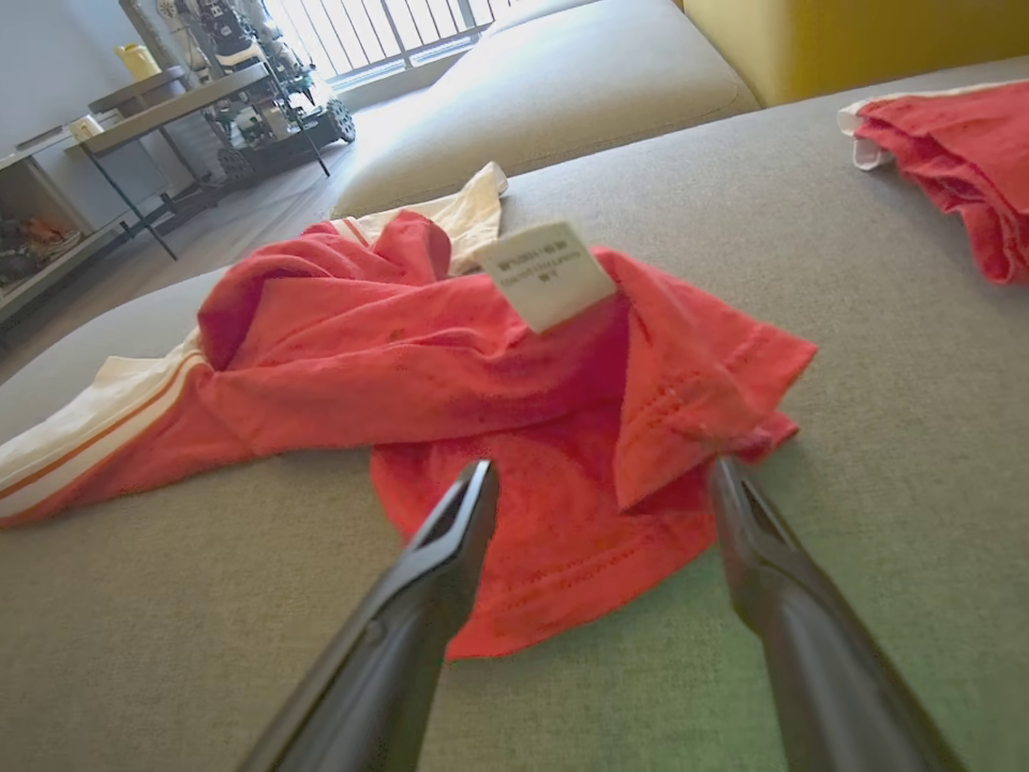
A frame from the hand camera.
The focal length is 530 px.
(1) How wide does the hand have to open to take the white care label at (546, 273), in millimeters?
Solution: Maybe 25 millimeters.
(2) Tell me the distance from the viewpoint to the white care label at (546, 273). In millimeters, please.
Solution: 139 millimeters.
